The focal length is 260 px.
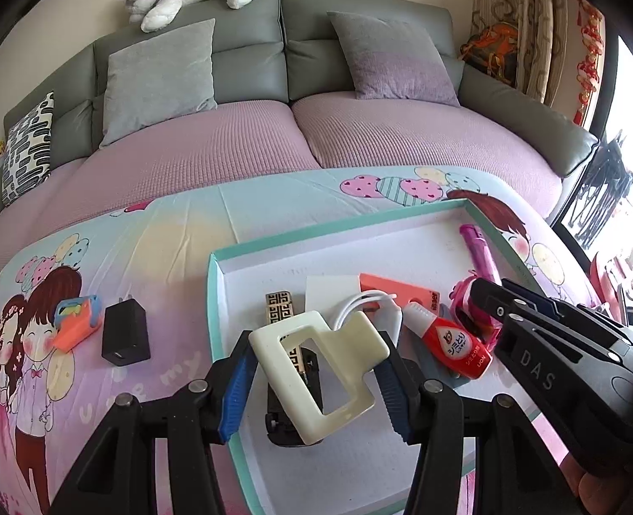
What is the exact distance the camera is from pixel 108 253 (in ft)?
0.828

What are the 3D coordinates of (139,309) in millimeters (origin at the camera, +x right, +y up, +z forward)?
(-162, -45, 193)

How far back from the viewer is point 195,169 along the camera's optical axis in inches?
15.45

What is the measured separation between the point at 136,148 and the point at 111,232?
33.8 centimetres

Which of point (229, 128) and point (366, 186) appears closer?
point (366, 186)

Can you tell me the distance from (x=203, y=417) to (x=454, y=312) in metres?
0.182

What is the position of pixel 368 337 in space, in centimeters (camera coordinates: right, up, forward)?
(2.2, -3.3, 10.2)

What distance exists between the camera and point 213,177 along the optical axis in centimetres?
37.9

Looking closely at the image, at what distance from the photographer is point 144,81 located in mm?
509

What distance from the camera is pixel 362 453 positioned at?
0.134 metres

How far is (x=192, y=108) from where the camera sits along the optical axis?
59.5cm

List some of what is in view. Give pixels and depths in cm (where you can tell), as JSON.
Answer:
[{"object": "white cable", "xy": [351, 302]}, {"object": "patterned black-and-gold bar", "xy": [279, 308], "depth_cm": 18.8}, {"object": "red glue bottle", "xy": [461, 344], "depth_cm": 14.5}, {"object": "cream plastic clip", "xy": [318, 369]}, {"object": "black charger", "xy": [125, 339], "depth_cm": 16.2}, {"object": "orange-and-blue toy", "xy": [78, 325]}]

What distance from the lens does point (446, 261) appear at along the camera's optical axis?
240 millimetres

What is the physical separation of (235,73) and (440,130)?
25.48 inches

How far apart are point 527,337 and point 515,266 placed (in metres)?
0.196

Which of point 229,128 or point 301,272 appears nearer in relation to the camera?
point 301,272

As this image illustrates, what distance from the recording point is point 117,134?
54.0 centimetres

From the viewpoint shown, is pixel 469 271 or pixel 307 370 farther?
pixel 469 271
